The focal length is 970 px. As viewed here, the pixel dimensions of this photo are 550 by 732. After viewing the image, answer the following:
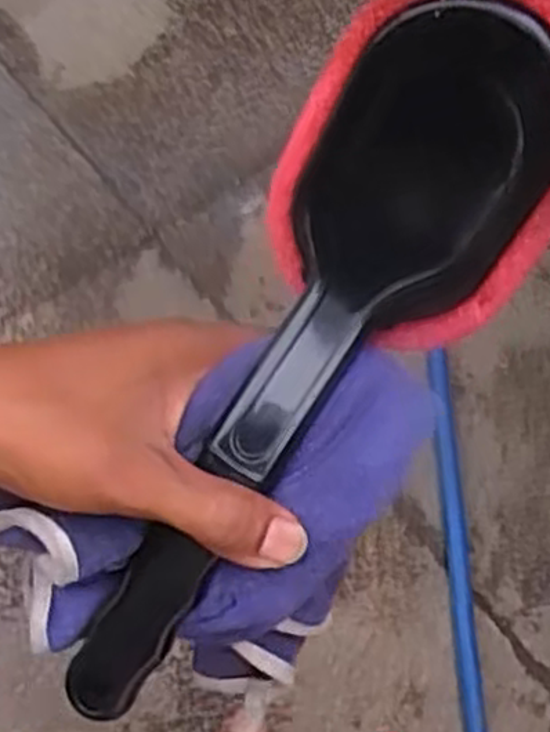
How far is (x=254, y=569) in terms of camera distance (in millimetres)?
327

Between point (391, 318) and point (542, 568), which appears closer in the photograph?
point (391, 318)

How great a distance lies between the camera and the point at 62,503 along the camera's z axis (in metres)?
0.307

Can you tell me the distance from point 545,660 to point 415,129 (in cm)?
53.3

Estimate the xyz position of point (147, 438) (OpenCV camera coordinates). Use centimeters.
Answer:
(-4.1, 2.3, 30.8)

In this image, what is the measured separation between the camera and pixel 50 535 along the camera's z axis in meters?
0.316

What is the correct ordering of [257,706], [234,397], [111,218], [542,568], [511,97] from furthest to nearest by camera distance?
[111,218], [542,568], [257,706], [234,397], [511,97]

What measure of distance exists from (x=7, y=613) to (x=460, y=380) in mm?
404

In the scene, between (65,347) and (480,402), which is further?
(480,402)

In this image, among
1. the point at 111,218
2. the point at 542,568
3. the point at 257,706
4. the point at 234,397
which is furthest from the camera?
the point at 111,218

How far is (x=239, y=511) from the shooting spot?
309mm

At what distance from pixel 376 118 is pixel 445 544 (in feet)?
1.647

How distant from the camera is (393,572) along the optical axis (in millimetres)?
737

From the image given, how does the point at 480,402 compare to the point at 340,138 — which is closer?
the point at 340,138

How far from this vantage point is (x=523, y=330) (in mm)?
830

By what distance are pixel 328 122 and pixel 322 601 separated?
0.616 feet

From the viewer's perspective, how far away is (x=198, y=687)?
0.687 metres

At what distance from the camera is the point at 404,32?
0.290 m

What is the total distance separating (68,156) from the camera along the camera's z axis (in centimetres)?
87.3

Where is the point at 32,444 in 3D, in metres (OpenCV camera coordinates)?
(-0.075, 0.024, 0.296)

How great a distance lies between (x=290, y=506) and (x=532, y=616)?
47.5 cm

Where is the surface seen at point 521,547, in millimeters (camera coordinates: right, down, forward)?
(189, 139, 758)

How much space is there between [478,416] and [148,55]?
18.46 inches
